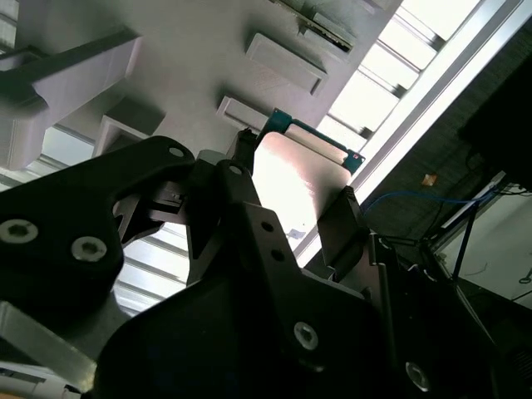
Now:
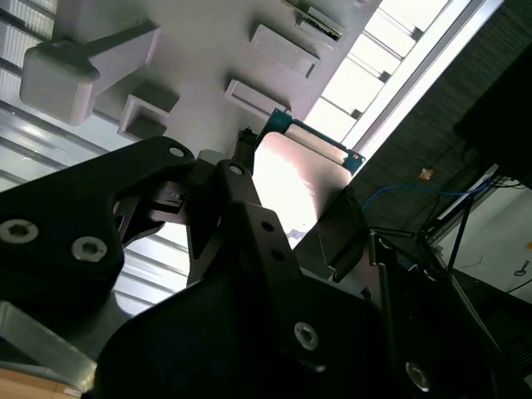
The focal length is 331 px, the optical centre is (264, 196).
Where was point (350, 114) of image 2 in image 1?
[359, 132]
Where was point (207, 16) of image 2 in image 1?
[195, 23]
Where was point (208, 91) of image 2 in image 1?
[197, 108]
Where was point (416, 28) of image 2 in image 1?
[437, 36]
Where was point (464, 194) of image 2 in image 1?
[469, 203]
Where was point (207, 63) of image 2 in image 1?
[196, 77]
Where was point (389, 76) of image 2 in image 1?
[405, 90]
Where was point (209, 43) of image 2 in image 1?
[197, 54]
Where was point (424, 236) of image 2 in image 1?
[427, 244]
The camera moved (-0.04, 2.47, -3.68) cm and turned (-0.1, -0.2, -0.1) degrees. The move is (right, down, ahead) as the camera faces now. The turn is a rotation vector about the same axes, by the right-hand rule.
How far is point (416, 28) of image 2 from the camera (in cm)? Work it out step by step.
Match in image 1: (437, 36)
Lens distortion: small
With the camera's turn undone = (437, 36) rotated by (0.1, 0.2, 0.1) degrees = (439, 35)
Shift in x = 439 - 416 = 23 px
Pixels from centre = 439 - 264 = 175 px
Depth = (focal length * move right - pixels from centre * move ahead) / shift = (331 * (-0.04) - 175 * (-3.68)) / 23 = (-13.24 - (-644)) / 23 = 630.76 / 23 = 27.4 cm
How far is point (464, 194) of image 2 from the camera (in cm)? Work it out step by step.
Match in image 1: (469, 203)
Lens distortion: small
With the camera's turn undone = (469, 203) rotated by (0.1, 0.2, 0.1) degrees = (471, 203)
Shift in y = 203 - 194 = 9 px, too small to triangulate
Depth ~ 106.5 cm
